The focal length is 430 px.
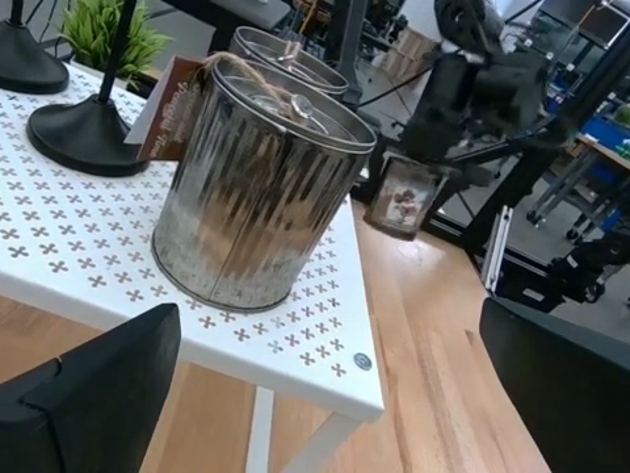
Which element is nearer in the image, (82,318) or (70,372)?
(70,372)

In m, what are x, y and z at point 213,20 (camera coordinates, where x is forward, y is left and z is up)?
(0.929, 0.227, 0.478)

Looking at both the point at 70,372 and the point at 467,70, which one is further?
the point at 467,70

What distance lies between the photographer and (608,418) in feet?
0.236

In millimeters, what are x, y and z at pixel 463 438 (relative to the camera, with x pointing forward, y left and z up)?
(408, -140, -191)

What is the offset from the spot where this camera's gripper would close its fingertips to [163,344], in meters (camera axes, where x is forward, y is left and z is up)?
(-0.017, 0.037, -0.004)

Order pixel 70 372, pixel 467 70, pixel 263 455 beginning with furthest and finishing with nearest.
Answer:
pixel 467 70 > pixel 263 455 > pixel 70 372

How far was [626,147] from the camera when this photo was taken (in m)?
3.851

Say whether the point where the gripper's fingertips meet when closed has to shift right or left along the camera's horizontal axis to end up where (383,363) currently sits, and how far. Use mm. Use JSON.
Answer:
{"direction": "right", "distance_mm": 67}

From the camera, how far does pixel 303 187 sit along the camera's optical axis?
0.162m

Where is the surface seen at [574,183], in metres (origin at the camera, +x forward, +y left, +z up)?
(4.022, -2.362, 0.485)

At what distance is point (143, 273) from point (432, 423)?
0.327 meters

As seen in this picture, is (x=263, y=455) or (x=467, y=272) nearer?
(x=263, y=455)

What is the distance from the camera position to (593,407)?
7.5 cm

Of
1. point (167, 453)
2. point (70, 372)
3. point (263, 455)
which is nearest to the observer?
point (70, 372)

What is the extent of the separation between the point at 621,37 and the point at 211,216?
72.8 centimetres

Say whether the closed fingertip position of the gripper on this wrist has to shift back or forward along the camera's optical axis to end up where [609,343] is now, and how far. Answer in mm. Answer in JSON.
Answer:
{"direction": "back", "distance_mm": 30}

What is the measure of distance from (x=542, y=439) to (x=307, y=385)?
11.1 cm

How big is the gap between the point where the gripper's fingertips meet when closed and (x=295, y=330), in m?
0.098

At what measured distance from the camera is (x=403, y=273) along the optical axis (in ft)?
2.022

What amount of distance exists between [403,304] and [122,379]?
50.0 cm

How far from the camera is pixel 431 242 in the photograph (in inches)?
29.99

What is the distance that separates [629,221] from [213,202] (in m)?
0.820

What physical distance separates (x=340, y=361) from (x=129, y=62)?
48.5 cm

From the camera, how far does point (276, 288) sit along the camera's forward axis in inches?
7.76

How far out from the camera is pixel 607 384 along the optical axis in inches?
2.83

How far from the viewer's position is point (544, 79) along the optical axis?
1.621 ft
